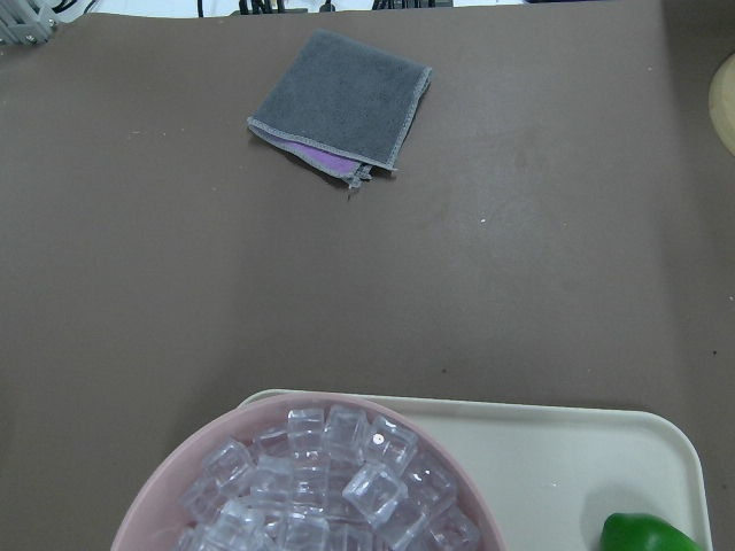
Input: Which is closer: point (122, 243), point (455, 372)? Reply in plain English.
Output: Checking point (122, 243) against point (455, 372), the one with less depth is point (455, 372).
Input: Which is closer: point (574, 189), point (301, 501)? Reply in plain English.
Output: Checking point (574, 189) against point (301, 501), the one with less depth is point (301, 501).
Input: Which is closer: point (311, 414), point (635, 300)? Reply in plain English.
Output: Checking point (311, 414) against point (635, 300), the one with less depth is point (311, 414).
